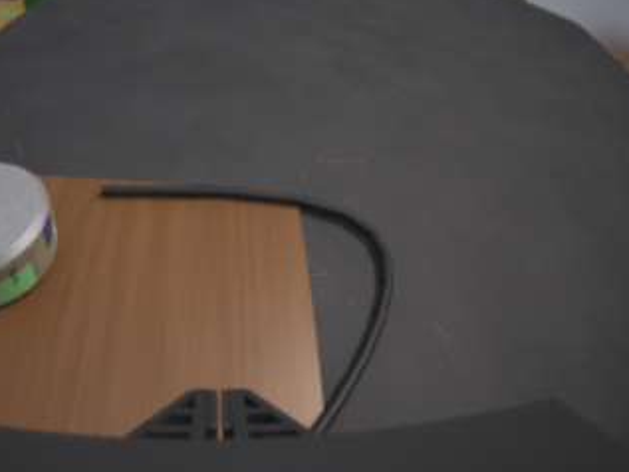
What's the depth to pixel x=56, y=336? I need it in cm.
19.4
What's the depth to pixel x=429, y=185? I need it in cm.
34.6
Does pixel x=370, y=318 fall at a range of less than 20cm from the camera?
no
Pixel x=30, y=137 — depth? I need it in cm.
28.6
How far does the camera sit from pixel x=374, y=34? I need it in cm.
54.3
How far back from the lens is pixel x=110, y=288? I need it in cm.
22.1
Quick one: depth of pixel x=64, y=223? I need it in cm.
24.1
